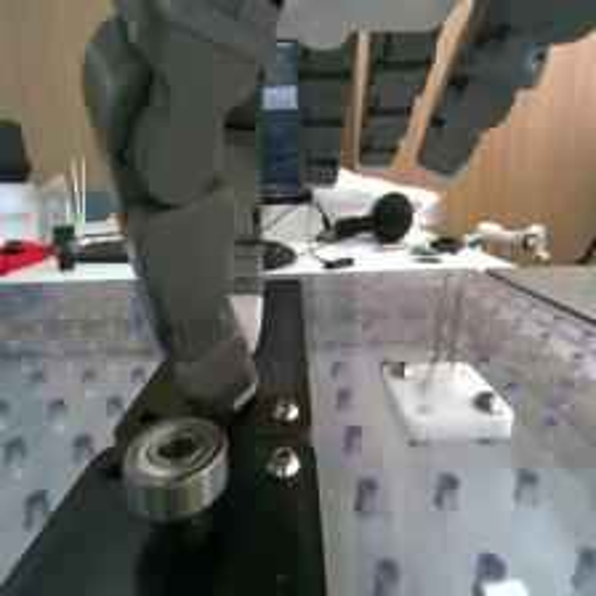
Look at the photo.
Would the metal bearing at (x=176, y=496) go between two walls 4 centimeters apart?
yes
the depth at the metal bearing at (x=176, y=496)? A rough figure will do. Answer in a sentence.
The metal bearing at (x=176, y=496) appears at a camera distance of 8 centimeters.
